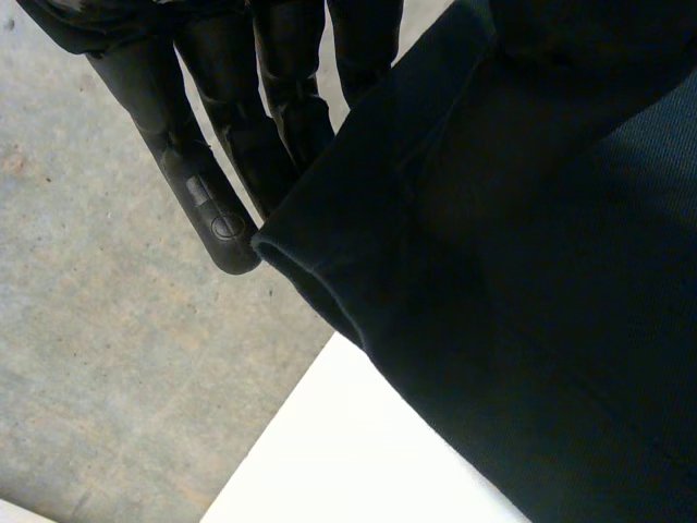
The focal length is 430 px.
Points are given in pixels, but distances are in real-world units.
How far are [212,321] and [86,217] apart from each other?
186 millimetres

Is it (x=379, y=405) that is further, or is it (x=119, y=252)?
(x=119, y=252)

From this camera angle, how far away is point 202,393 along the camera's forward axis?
535 millimetres

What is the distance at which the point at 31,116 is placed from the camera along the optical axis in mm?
455

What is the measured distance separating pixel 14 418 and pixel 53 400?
1.70 inches

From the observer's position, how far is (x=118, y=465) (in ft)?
1.70

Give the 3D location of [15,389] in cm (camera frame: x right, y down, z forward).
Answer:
(-37.7, 14.1, 47.9)

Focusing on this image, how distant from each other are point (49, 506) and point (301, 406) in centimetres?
31.9

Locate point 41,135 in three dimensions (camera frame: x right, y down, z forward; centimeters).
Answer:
(-33.4, -14.1, 46.0)

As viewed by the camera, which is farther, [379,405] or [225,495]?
[225,495]

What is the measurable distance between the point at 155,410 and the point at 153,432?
0.03 meters

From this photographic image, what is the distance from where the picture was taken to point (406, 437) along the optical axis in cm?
30.7

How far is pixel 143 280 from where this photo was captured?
0.50 m

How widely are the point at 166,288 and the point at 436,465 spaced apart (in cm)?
38.1

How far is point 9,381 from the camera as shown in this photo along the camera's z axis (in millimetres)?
477

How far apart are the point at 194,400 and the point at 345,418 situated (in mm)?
237

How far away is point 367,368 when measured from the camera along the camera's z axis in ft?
1.39

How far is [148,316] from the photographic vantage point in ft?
1.67

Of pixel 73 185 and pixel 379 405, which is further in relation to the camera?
pixel 73 185

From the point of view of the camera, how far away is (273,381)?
55.8cm

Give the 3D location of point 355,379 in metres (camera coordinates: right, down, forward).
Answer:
(0.006, 0.115, 0.431)
